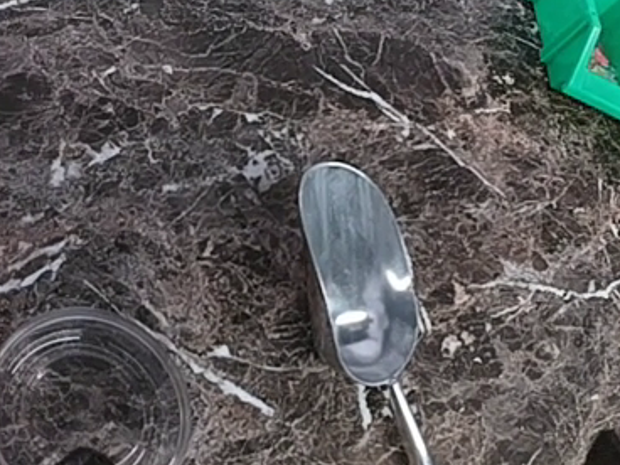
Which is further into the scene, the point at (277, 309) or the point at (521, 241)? The point at (521, 241) lies farther out.
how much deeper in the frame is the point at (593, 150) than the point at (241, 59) 5.0 inches more distance.
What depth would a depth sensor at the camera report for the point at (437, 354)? Roughly 13.5 inches from the viewpoint.
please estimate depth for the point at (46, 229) About 10.9 inches from the camera.
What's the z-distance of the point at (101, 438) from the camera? It's about 9.9 inches away.
